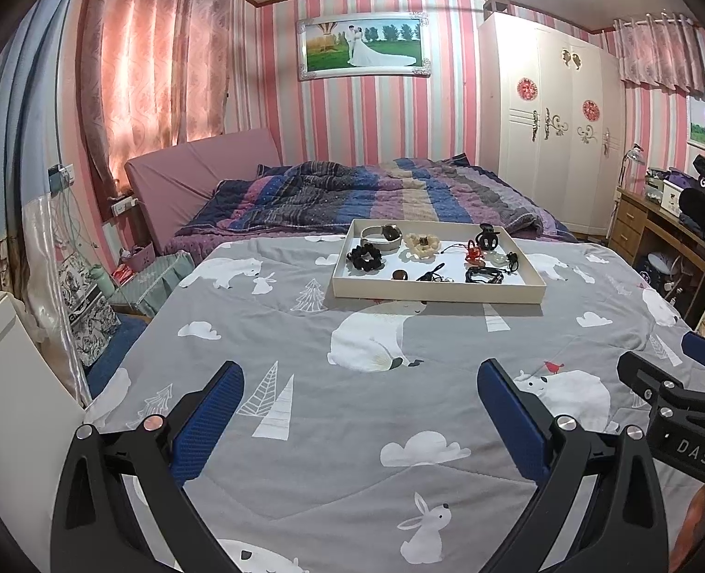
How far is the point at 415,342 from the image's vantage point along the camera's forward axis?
335 mm

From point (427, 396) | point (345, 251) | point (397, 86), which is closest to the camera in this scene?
point (427, 396)

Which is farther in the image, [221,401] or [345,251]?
[345,251]

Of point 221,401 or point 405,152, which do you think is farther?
point 405,152

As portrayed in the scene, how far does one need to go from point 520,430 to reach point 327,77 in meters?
3.155

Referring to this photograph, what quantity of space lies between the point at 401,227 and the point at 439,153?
101.82 inches

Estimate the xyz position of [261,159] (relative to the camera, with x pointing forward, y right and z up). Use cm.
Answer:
(244.9, -87.5, 120.8)

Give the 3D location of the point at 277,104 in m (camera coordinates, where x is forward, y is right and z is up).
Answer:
(2.541, -0.806, 1.934)

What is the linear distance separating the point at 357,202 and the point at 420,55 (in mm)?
2023

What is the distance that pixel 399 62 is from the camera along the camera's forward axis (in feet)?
7.136

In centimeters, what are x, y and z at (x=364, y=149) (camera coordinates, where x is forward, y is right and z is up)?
(275.6, 11.6, 143.4)

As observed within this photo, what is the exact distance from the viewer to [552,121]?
5.830ft

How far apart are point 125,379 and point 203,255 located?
45.37 inches

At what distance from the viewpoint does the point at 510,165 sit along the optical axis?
6.866 feet

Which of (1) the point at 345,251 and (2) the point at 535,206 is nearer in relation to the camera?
(1) the point at 345,251

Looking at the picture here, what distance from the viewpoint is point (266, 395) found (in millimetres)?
276

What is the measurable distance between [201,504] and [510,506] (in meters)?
0.261

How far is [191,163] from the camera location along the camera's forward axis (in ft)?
5.051

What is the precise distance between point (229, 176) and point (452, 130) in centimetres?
220.3

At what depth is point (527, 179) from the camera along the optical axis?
2.133 meters

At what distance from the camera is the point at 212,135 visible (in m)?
1.837

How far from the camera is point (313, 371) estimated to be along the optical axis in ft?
1.001

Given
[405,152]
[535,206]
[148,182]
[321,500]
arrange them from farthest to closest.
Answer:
[405,152] > [535,206] > [148,182] > [321,500]
